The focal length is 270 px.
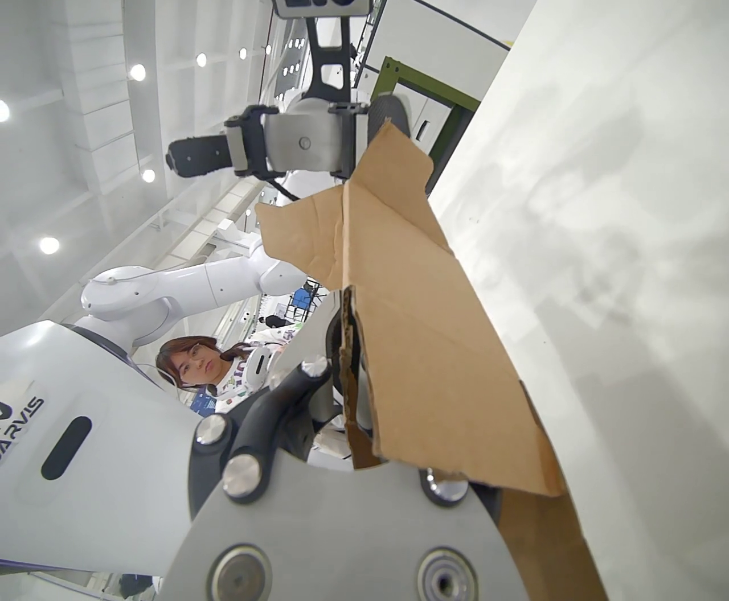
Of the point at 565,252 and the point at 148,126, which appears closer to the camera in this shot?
the point at 565,252

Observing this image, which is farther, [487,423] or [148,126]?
[148,126]

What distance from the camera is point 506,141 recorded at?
332mm

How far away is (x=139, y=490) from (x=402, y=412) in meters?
0.425

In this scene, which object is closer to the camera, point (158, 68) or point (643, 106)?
point (643, 106)

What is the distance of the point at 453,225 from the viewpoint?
0.411 metres

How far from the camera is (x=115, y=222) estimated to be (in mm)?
4089

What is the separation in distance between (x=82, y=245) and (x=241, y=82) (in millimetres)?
4264

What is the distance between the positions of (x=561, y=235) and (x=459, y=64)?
129.9 cm

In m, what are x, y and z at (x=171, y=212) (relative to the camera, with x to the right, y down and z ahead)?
(-3.606, -1.370, 5.023)

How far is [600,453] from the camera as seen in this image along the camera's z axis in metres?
0.144

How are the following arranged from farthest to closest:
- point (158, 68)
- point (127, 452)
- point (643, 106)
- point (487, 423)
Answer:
point (158, 68) > point (127, 452) > point (643, 106) > point (487, 423)

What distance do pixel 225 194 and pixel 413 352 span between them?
7.010m

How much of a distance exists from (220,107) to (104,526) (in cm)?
667.3

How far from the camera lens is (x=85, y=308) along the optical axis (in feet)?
1.343

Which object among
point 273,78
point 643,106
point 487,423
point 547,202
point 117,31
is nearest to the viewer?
point 487,423

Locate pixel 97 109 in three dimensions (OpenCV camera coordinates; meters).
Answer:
(-3.668, -2.421, 3.424)

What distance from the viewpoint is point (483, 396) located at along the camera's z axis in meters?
0.084

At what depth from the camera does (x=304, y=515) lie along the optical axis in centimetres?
5.1

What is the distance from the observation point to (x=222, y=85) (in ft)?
16.337

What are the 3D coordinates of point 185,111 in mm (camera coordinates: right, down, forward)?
(-3028, -2985, 4483)

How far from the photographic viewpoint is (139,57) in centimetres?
361.2

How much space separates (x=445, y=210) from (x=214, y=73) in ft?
20.570
